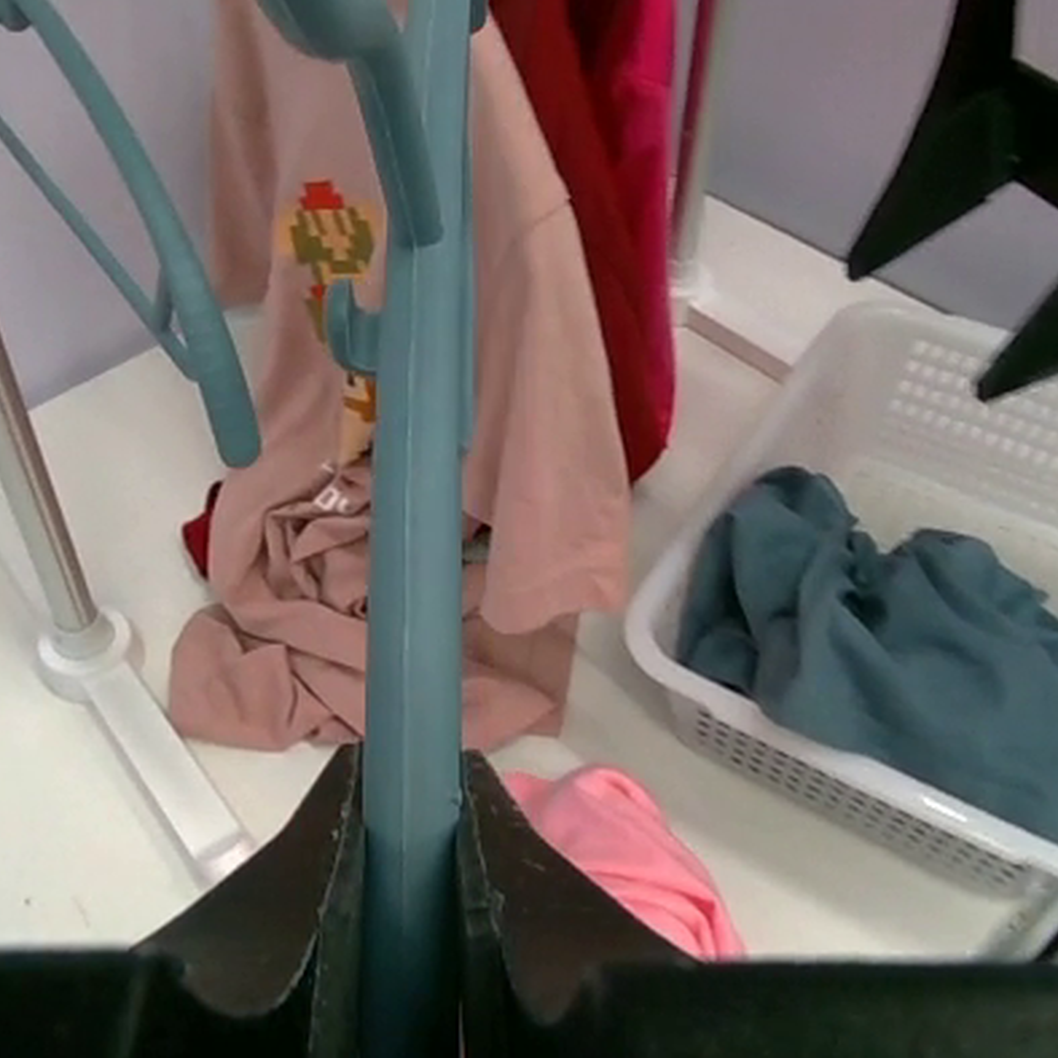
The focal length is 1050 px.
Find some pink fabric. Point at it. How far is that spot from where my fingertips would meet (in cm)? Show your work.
Where the fingertips would meet: pixel (420, 774), depth ≈ 14.9 cm
Pink fabric: pixel (600, 817), depth ≈ 49.3 cm
Forward = object depth - fingertip depth = 49.3 - 14.9 = 34.4 cm
Right of the fingertips ≈ 8.0 cm
Down from the fingertips ≈ 6.5 cm
Distance = √(forward² + right² + down²) = √(34.4² + 8.0² + 6.5²) = 35.9 cm
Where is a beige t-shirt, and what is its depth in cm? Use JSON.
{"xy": [272, 661], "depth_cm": 59.9}
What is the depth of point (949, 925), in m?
0.525
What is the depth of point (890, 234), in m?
0.432
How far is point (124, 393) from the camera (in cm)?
79.9
